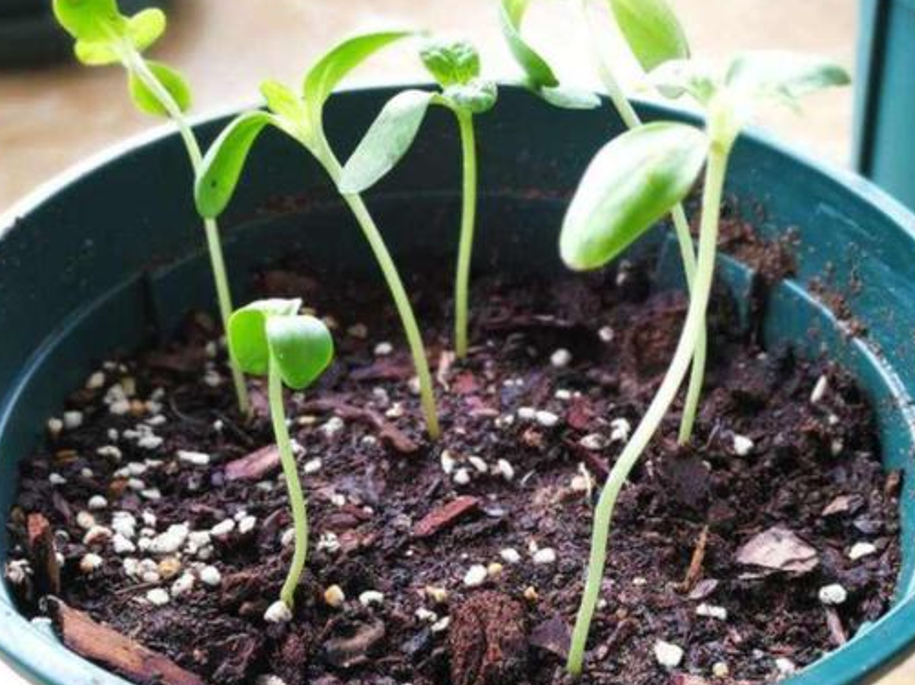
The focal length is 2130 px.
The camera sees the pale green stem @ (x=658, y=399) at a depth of 35 centimetres.
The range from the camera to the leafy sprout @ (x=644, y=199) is 32 centimetres.
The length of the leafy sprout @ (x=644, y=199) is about 10 centimetres.
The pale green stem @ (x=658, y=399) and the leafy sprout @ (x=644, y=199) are 4 centimetres apart.
